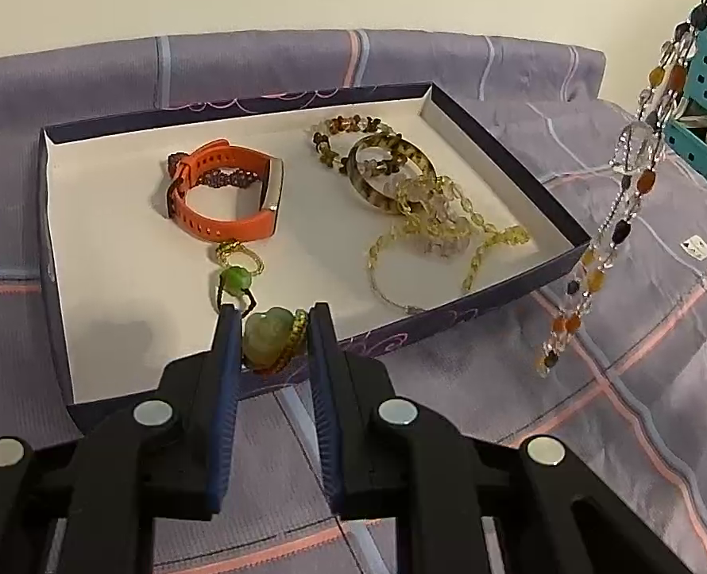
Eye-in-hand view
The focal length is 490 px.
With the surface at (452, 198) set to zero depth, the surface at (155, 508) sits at -23.4cm.
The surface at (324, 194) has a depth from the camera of 29.7cm.
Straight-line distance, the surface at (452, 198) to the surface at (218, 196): 14.5cm.
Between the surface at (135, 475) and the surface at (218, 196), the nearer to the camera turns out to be the surface at (135, 475).
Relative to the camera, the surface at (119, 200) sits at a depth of 25.2cm.
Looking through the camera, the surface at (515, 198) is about 32.9cm away.
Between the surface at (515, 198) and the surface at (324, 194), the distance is 13.7cm.
